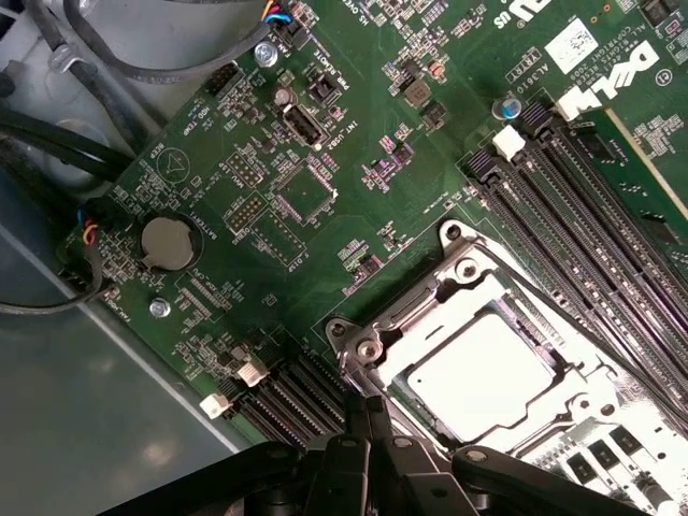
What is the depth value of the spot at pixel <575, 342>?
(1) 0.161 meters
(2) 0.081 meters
1
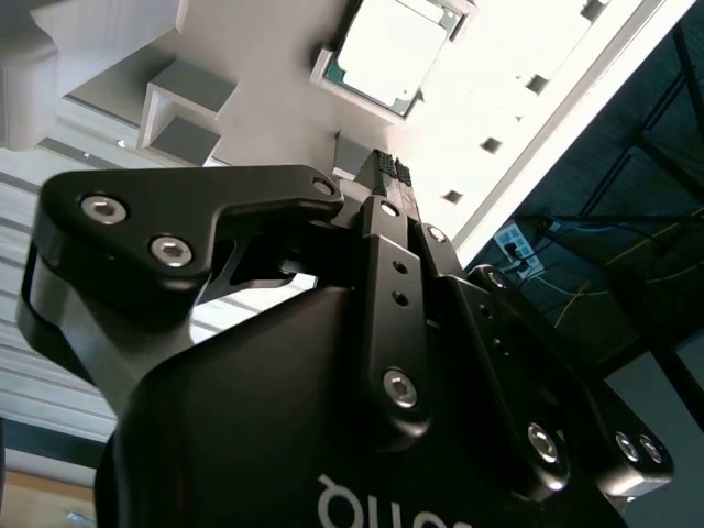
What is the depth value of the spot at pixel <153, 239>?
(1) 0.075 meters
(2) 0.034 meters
1
